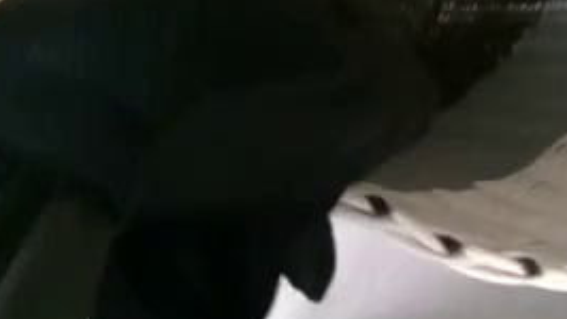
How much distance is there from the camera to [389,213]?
248 mm

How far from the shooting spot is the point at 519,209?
313mm

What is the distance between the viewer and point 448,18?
0.671m

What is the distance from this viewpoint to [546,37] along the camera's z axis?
0.555 m

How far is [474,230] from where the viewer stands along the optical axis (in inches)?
10.45

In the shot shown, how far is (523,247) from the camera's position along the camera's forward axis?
10.37 inches
